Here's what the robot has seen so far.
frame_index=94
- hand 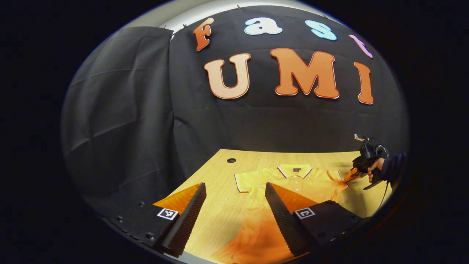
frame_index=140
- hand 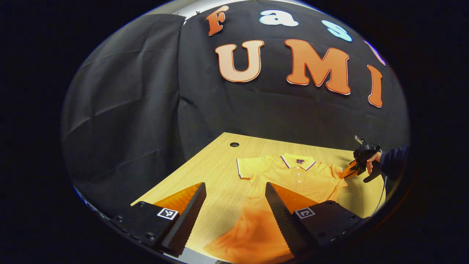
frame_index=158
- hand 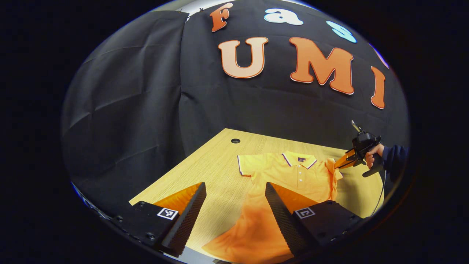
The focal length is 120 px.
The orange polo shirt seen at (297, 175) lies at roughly 39.3 centimetres from the camera.
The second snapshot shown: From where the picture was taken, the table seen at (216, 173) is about 45.3 centimetres away.
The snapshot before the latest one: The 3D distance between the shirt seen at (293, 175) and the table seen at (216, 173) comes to 31.8 centimetres.
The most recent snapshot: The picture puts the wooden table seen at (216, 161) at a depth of 49.8 centimetres.
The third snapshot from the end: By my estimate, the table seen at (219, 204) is 35.2 centimetres from the camera.
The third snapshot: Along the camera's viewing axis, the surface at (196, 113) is 79.4 centimetres out.
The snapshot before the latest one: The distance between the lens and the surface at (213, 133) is 85.4 centimetres.
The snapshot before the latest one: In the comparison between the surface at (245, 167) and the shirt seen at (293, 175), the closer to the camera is the shirt seen at (293, 175).
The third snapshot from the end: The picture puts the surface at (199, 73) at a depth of 70.9 centimetres.
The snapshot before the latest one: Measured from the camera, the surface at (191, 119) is 80.4 centimetres away.
